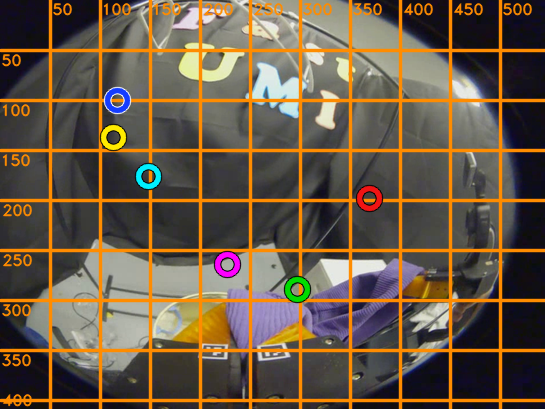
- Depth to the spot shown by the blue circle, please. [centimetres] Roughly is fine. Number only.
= 45
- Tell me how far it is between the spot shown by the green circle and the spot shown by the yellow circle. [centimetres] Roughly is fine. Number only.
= 123
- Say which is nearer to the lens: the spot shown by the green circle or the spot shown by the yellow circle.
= spot shown by the yellow circle
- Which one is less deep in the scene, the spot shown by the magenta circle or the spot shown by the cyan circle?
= spot shown by the cyan circle
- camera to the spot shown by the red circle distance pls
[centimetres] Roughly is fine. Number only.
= 106
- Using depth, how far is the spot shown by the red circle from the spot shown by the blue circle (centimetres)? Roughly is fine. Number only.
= 149
